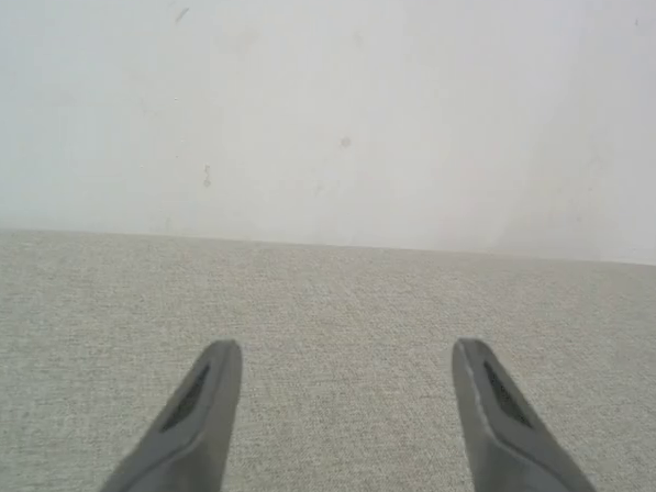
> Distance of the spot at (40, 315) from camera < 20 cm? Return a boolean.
False
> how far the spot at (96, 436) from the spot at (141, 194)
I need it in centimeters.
Approximately 29.1 cm.
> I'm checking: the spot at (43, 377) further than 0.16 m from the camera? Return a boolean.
True
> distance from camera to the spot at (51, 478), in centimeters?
Looks like 19.1 cm.
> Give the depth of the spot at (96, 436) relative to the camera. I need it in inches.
8.3 in, roughly.
